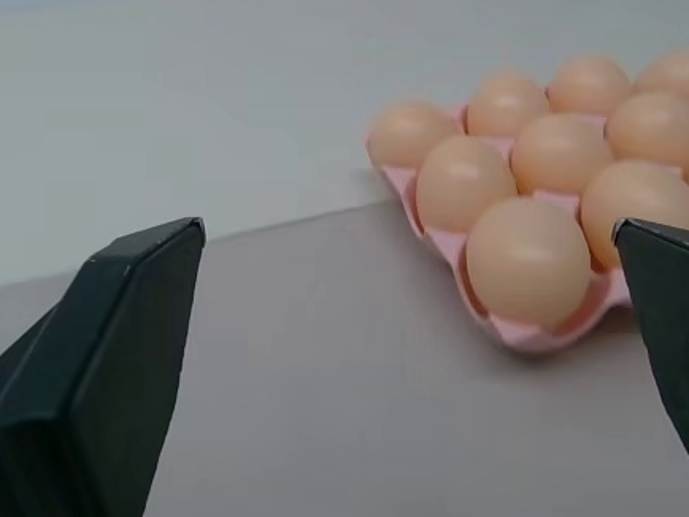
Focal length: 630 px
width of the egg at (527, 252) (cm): 4.1
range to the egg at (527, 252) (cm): 20.5
